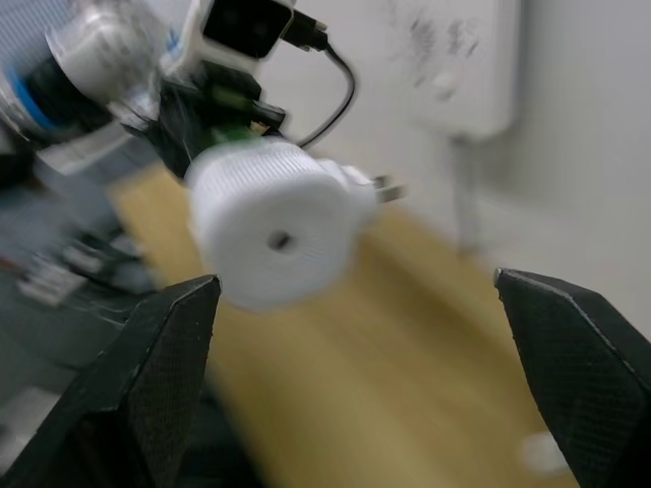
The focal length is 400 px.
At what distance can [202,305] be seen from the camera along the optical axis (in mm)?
89

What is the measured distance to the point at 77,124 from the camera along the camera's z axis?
0.302 meters

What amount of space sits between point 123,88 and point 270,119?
0.144m

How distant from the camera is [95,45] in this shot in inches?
10.44

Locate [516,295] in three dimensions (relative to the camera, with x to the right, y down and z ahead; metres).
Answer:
(0.044, 0.011, 0.094)

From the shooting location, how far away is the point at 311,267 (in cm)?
15.7

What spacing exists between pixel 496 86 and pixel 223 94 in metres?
0.173

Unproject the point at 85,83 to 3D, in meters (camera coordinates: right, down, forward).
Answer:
(-0.177, -0.118, 0.279)

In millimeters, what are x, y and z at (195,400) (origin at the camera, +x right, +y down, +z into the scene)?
(-29, 32, 83)

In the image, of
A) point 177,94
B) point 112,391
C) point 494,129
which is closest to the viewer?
point 112,391

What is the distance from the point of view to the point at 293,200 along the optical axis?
0.139m

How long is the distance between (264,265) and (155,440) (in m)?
0.086

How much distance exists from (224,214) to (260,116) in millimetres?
114

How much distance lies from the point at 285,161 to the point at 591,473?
11.9 cm

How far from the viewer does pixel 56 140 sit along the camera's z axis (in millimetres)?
311

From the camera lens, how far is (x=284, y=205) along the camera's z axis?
0.453 ft

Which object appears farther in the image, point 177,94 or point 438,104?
point 438,104

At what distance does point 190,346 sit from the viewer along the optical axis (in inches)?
3.22

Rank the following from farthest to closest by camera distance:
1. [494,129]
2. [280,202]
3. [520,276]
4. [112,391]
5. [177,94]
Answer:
[494,129] → [177,94] → [280,202] → [520,276] → [112,391]

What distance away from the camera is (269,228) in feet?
0.463

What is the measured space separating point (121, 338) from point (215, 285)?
3.5 cm

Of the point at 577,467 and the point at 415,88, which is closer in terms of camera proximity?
the point at 577,467

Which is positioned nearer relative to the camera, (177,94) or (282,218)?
(282,218)
